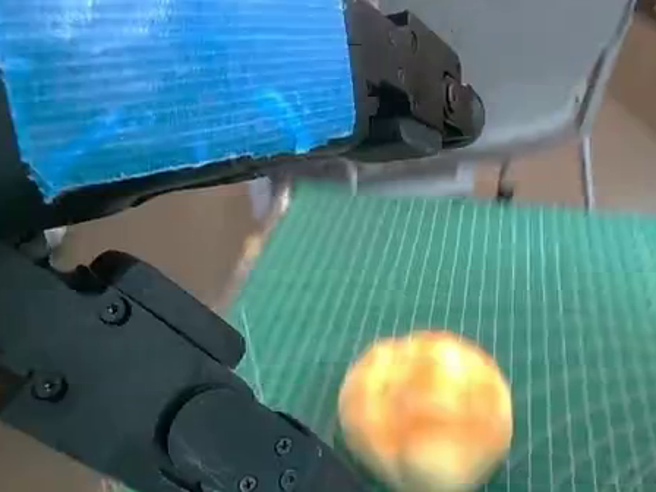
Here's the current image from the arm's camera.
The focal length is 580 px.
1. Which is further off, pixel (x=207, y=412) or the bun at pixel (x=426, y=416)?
The bun at pixel (x=426, y=416)
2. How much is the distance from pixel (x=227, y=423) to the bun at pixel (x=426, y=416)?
159 mm
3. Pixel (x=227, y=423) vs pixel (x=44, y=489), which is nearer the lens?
Pixel (x=227, y=423)
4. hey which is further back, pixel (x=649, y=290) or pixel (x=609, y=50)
Pixel (x=609, y=50)
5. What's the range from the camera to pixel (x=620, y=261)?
371 mm
